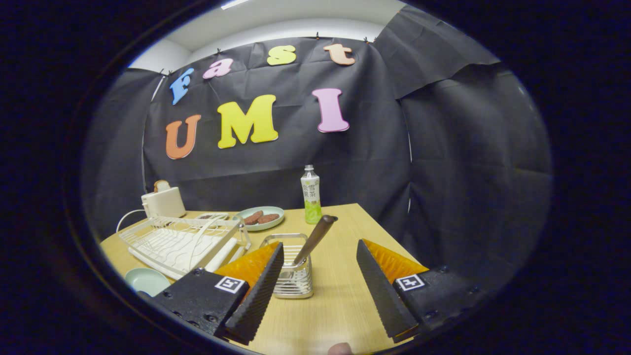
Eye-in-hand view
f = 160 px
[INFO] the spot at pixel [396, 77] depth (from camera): 0.669 m
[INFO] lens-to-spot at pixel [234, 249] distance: 0.330 m
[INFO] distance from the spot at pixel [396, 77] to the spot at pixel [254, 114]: 0.882 m
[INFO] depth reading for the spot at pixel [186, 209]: 0.726 m
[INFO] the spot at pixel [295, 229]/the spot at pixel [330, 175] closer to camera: the spot at pixel [295, 229]
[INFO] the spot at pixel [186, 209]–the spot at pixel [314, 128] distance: 0.983 m
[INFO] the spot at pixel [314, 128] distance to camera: 0.781 m
